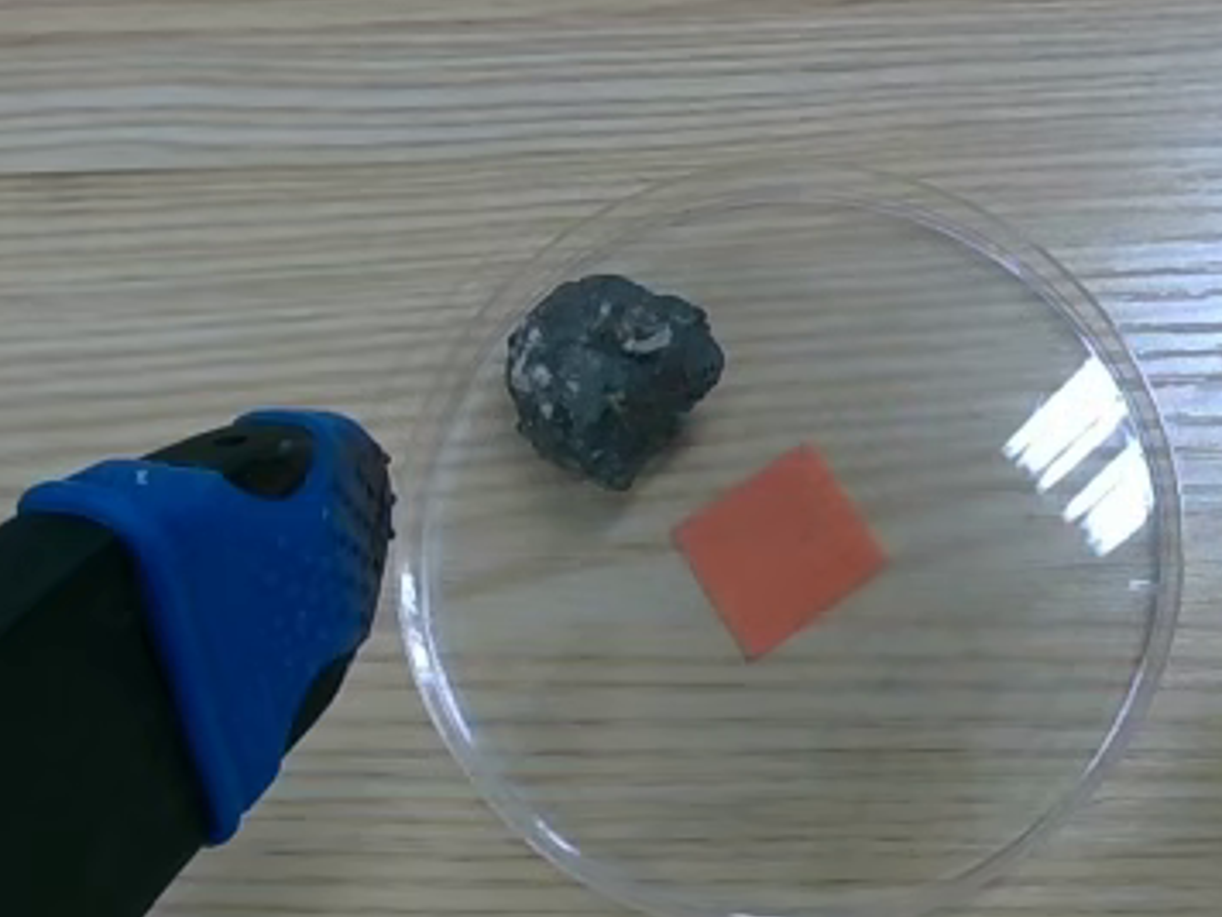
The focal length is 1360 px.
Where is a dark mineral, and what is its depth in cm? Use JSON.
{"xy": [612, 376], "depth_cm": 15.3}
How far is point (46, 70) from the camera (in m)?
0.191
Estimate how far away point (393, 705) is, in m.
0.165
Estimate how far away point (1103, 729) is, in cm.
16.1
